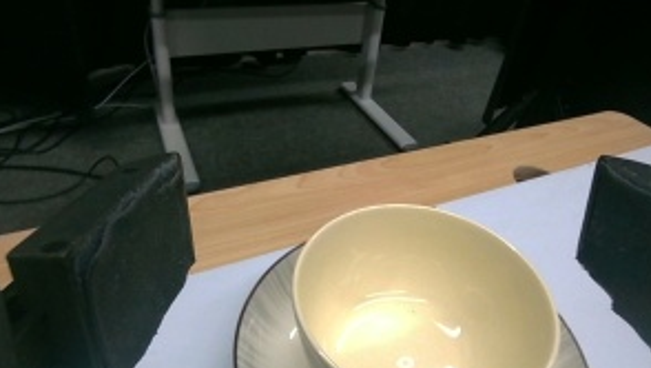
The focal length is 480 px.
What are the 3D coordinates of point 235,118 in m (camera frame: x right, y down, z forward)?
(-0.315, -0.230, 1.744)

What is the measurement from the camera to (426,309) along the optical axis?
281mm

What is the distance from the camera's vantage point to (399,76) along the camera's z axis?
6.997 ft

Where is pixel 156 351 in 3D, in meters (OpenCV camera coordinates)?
(-0.091, 0.090, 0.259)

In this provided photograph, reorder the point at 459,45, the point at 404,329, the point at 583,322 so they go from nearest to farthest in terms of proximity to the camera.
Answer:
the point at 404,329, the point at 583,322, the point at 459,45

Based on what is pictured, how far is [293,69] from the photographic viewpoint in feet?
7.008

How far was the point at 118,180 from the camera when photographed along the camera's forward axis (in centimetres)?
8.0

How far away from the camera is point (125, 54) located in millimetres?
1762

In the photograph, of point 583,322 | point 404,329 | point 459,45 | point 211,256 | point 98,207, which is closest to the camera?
point 98,207

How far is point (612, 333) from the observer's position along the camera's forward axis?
0.960 feet

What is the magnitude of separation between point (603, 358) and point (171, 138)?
1.439 meters

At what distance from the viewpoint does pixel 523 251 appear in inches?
13.76

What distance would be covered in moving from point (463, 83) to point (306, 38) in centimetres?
83.4

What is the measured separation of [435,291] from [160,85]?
4.695 feet

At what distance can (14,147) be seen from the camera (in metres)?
1.537

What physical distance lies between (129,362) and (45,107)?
1741mm

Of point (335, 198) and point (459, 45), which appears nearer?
point (335, 198)

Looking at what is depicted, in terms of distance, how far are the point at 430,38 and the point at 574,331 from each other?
2.261 m

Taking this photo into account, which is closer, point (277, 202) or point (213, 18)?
point (277, 202)

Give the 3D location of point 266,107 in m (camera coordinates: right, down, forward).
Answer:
(-0.215, -0.283, 1.826)

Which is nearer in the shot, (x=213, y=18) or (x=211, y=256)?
(x=211, y=256)

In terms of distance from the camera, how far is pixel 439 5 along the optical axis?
225.6cm

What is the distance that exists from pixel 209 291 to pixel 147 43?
1627 mm
